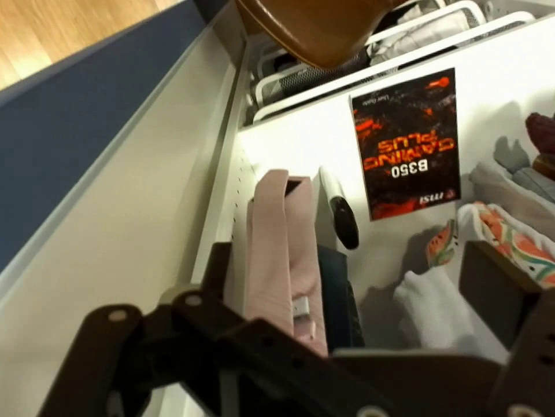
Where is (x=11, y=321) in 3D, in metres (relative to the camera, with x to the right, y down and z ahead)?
(-0.115, 0.049, 0.180)

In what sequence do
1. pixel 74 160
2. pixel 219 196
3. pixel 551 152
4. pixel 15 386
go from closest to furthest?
pixel 15 386, pixel 74 160, pixel 219 196, pixel 551 152

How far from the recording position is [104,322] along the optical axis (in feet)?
0.34

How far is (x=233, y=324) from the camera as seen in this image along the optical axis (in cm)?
10.1

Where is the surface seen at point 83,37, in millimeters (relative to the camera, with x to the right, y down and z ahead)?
(-650, -571, 1410)

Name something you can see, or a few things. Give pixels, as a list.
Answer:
- pink tie (270, 243)

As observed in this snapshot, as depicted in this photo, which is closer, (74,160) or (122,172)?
(74,160)

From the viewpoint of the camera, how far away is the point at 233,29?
1.17m

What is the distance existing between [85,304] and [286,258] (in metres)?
0.15

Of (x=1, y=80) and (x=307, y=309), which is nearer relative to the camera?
(x=307, y=309)

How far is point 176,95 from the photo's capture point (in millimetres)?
509

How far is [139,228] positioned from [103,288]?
0.249ft

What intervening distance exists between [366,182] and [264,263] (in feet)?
1.28

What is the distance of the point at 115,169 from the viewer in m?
0.31

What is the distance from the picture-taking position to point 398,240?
29.36 inches

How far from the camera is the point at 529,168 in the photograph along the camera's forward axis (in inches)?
21.54

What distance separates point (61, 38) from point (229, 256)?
156.0 cm

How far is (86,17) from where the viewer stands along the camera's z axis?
1.38 m
